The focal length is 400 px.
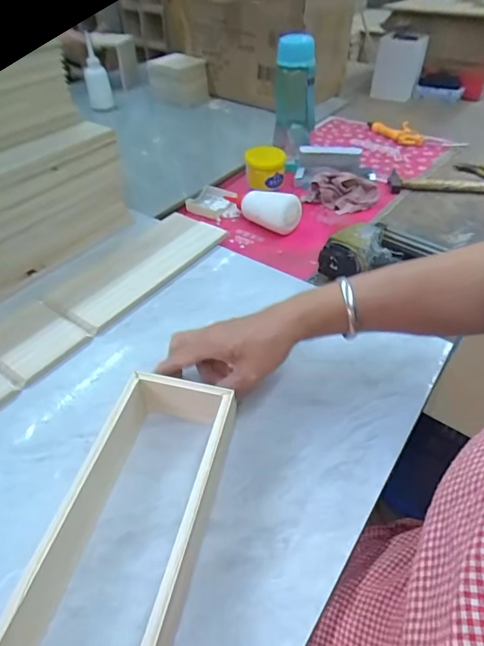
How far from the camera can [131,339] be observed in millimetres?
494

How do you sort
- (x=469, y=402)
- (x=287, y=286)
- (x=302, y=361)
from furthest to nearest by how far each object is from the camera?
(x=469, y=402) > (x=287, y=286) > (x=302, y=361)

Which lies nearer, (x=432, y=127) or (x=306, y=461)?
(x=306, y=461)

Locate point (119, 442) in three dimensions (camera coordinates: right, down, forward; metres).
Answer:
(-0.125, 0.122, 0.412)

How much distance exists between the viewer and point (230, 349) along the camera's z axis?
37.9cm

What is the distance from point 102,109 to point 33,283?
0.78 metres

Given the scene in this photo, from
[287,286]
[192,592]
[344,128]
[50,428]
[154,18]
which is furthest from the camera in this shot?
[154,18]

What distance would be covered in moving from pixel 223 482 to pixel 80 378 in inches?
7.95

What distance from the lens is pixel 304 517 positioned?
0.34 m

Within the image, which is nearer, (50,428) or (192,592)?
(192,592)

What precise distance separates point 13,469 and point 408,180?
807 millimetres

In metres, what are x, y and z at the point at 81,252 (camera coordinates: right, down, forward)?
(-0.250, -0.110, 0.626)

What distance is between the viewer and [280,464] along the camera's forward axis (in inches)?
14.99

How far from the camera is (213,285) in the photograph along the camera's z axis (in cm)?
57.0

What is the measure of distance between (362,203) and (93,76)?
825mm

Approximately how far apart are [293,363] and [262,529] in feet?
0.60

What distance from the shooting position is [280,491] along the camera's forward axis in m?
0.36

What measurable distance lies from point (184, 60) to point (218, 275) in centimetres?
89.7

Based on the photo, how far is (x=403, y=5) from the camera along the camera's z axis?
45.46 inches

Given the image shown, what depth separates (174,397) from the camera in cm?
38.9

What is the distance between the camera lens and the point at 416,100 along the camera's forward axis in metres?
1.18

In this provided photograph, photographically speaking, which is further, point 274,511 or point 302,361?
point 302,361

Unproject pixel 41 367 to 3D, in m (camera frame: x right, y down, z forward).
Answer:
(-0.231, 0.051, 0.464)
